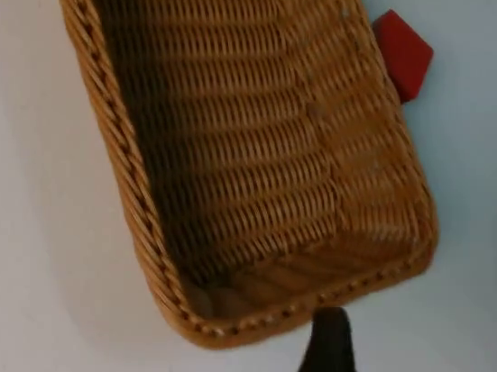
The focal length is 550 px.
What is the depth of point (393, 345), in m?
0.401
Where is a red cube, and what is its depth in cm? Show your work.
Location: (407, 55)
Endpoints: (387, 12), (421, 85)
Size in pixels = sqrt((421 - 387)^2 + (85 - 12)^2) = 81 px
True size ≈ 6.1 cm
Depth = focal length * true size / size in pixels = 550 * 6.1 / 81 = 41.4 cm
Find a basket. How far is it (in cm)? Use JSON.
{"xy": [277, 200], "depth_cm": 37.6}
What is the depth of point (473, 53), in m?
0.541
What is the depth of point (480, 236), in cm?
47.8
